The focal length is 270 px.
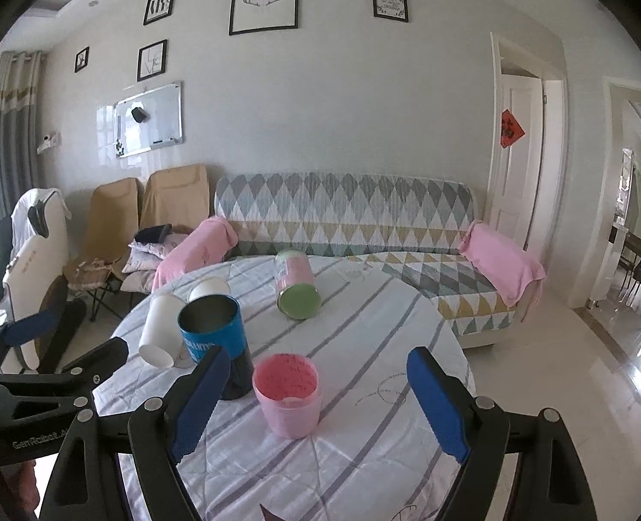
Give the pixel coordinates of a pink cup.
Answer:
[288, 399]

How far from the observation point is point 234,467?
179 millimetres

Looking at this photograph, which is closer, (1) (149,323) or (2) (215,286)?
(1) (149,323)

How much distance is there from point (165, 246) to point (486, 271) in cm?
171.6

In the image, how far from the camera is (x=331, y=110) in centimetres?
137.7

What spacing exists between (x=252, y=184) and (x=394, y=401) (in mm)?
1378

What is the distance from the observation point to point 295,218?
1412 mm

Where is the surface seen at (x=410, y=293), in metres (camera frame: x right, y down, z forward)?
(0.162, 0.058, 0.458)

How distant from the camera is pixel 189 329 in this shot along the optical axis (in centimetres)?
24.4

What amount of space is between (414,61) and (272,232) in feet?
4.595

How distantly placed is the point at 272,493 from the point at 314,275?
1.299 ft

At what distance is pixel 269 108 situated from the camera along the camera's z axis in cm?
135.5

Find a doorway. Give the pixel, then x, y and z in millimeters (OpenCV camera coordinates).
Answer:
(524, 157), at (1967, -1044, 1868)

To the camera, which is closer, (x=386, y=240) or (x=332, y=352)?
(x=332, y=352)

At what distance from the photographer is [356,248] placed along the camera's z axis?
1.450 metres

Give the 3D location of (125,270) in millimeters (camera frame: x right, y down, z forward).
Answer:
(-1075, 33, 1177)

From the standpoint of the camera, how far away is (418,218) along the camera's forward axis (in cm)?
143.4

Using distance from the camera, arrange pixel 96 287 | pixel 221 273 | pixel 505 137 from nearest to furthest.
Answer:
1. pixel 221 273
2. pixel 96 287
3. pixel 505 137

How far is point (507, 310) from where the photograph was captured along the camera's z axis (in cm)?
101.3
